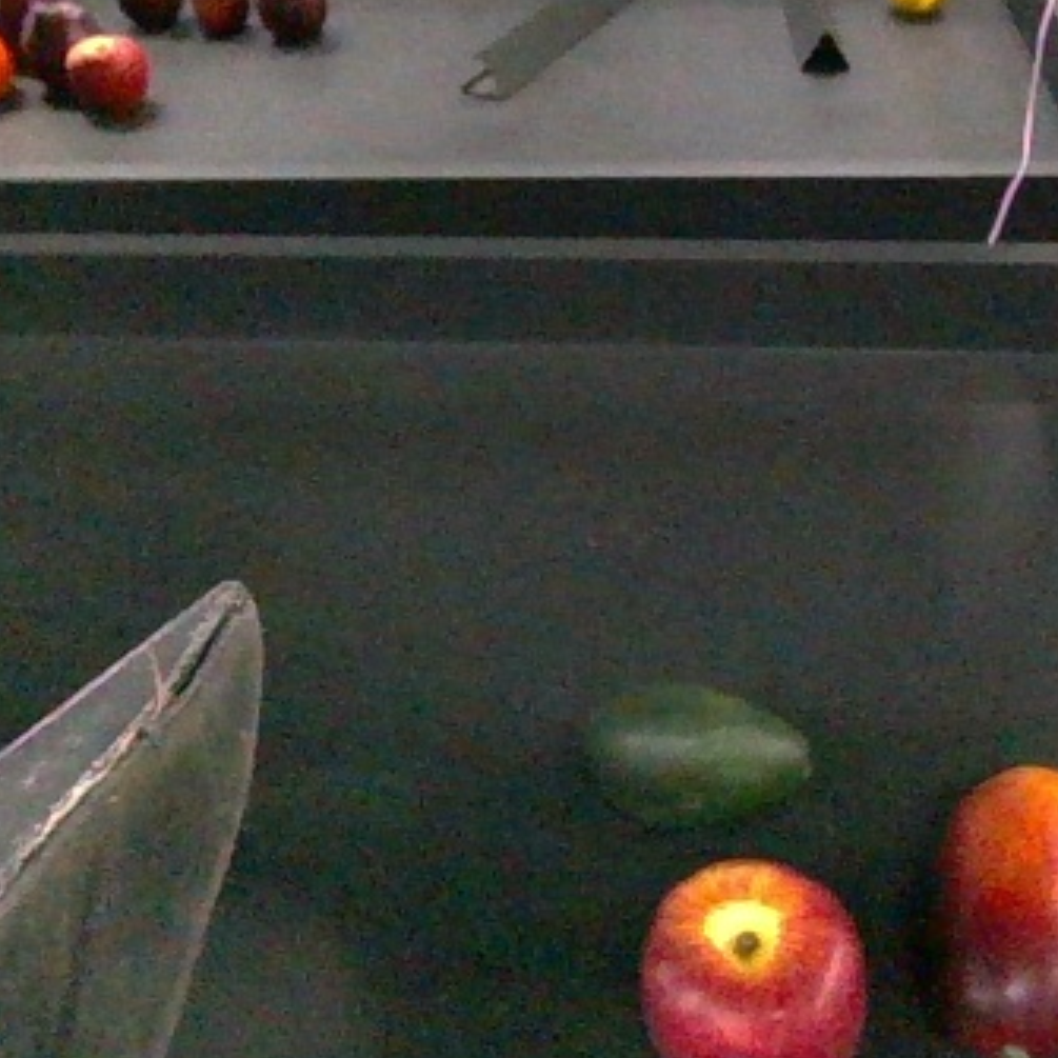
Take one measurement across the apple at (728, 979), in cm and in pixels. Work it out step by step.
Real size ≈ 7.8 cm
Edges: (642, 979), (866, 979)
Apparent size = 866 - 642 = 224 px
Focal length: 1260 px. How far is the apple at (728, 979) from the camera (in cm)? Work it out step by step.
Distance from the camera = focal length · real size / apparent size = 1260 · 7.8 / 224 = 43.9 cm
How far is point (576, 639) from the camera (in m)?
0.639
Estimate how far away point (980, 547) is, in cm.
69.7
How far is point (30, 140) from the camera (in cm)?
116.6
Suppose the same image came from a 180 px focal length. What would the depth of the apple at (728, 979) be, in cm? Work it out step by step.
Distance from the camera = focal length · real size / apparent size = 180 · 7.8 / 224 = 6.3 cm
